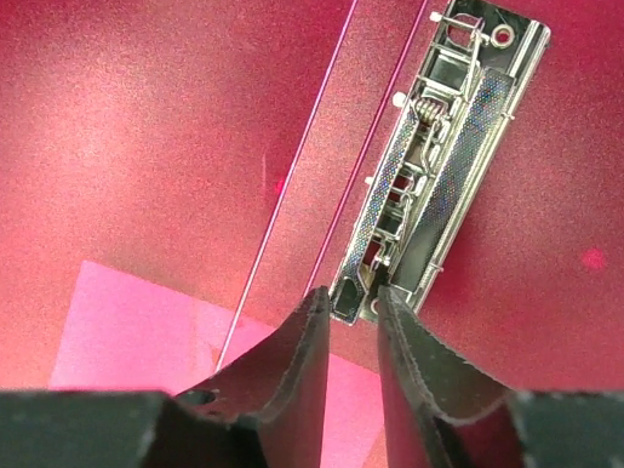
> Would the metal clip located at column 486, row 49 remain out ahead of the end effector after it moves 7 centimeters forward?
No
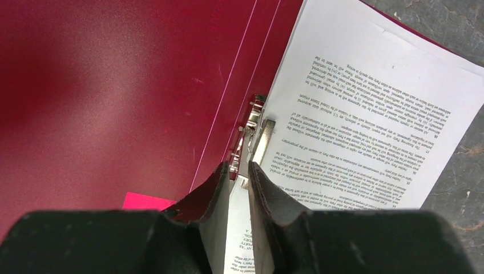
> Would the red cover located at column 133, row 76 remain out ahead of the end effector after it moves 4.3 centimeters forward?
Yes
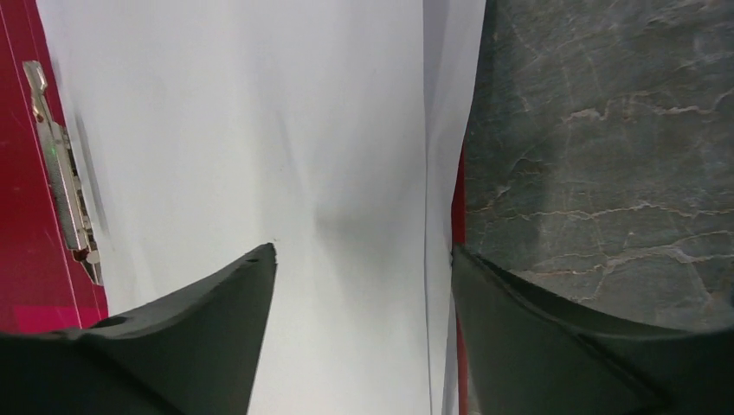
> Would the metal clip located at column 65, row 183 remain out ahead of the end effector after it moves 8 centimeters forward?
No
